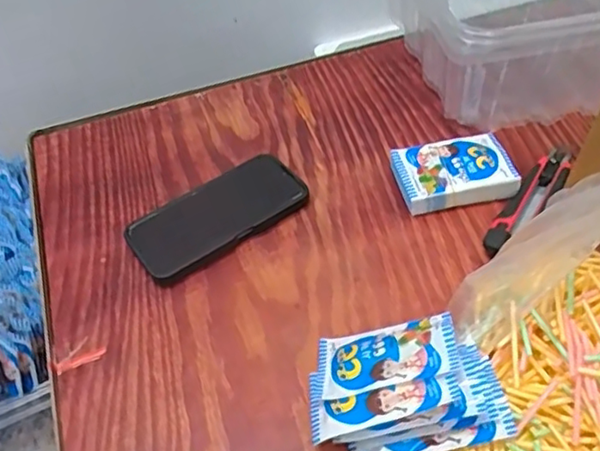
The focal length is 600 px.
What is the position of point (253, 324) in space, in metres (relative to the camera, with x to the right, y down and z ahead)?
(-0.038, 0.081, 0.492)

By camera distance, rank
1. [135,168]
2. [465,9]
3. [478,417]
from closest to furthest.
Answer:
[478,417] → [135,168] → [465,9]

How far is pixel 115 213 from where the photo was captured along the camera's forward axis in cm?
59.8

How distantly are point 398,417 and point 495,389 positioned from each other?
74 mm

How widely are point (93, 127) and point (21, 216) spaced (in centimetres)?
12.8

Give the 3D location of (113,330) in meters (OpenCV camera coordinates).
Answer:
(-0.155, 0.088, 0.500)

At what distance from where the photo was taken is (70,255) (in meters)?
0.563

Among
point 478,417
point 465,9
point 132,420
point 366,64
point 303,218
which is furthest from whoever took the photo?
point 465,9

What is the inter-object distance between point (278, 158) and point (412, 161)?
0.445ft

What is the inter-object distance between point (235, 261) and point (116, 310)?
4.36 inches

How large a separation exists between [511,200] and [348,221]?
0.153 meters

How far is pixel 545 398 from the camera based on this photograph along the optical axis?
397 mm

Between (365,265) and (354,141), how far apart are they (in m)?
0.163

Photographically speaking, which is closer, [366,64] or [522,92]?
[522,92]

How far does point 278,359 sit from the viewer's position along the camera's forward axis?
0.469 metres

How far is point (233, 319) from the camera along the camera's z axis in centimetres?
49.5

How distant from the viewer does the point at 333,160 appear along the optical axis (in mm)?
619

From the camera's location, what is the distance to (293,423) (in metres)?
0.434

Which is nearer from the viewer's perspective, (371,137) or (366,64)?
(371,137)

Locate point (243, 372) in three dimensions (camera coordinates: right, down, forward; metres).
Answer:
(-0.044, 0.114, 0.466)

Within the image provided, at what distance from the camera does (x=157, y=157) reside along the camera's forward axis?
2.097ft

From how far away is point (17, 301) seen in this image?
58.3 centimetres

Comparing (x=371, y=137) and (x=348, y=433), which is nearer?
(x=348, y=433)
